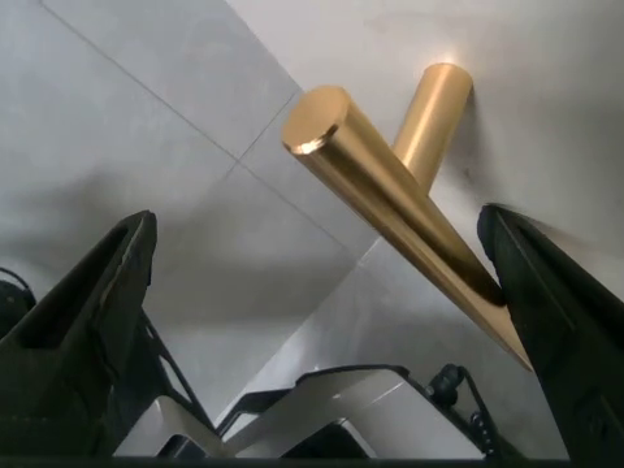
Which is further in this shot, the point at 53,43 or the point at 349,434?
the point at 349,434

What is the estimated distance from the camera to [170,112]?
1.795 feet

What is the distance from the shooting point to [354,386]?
2.275 ft

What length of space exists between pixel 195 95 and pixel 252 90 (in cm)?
7.9

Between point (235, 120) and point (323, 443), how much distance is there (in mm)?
528

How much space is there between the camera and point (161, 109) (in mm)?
540

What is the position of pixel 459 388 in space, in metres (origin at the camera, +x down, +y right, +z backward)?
(0.241, 0.230, -0.677)

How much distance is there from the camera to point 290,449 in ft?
2.280

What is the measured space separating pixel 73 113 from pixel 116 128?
0.051 m

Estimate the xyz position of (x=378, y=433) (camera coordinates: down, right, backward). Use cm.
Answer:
(31.0, 10.4, -66.5)

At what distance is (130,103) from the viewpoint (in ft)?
1.697

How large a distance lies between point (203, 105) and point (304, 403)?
0.508m

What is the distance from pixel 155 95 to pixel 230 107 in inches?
3.91

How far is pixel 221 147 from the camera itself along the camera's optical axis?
0.602m

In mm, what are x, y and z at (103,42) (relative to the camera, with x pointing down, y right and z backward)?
(-216, -234, -463)

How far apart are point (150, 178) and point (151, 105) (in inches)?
4.22

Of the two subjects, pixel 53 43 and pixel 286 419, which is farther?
pixel 286 419

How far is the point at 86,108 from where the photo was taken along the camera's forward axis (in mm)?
503

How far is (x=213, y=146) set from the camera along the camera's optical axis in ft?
1.956

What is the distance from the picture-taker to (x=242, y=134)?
604 mm
